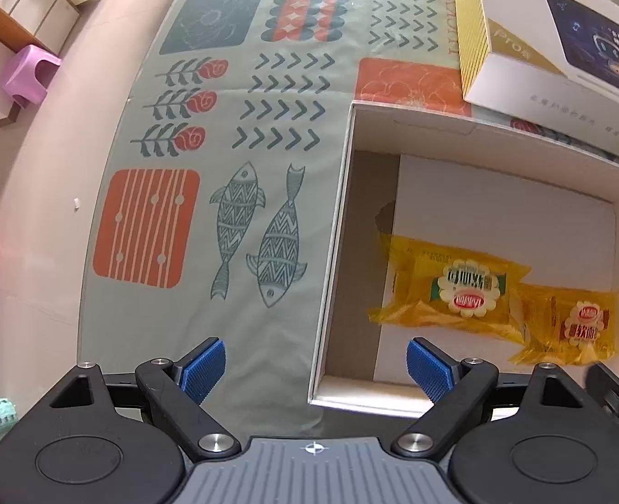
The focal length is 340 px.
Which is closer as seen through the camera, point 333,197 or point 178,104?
point 333,197

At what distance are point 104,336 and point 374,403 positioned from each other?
0.772 feet

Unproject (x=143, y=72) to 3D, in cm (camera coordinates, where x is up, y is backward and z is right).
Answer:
(19.1, -29.3, -17.6)

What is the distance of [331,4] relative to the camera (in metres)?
0.278

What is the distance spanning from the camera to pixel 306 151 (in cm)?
25.7

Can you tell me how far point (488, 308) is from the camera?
179 mm

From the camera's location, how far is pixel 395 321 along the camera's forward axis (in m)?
0.194

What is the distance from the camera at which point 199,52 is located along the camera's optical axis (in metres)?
0.287

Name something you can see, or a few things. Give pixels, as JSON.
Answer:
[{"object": "purple stool", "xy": [29, 73]}]

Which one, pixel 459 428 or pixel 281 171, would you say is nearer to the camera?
pixel 459 428

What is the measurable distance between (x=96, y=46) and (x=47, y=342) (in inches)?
58.65

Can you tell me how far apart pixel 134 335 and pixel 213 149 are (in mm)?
169

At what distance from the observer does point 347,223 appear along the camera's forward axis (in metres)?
0.238

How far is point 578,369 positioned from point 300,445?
0.261 metres

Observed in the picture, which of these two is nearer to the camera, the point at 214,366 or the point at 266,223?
the point at 214,366

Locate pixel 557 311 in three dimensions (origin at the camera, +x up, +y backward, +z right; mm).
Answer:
(-37, -173, 159)

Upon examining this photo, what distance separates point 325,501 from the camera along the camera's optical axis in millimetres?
44

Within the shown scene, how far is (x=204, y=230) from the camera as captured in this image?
0.258m
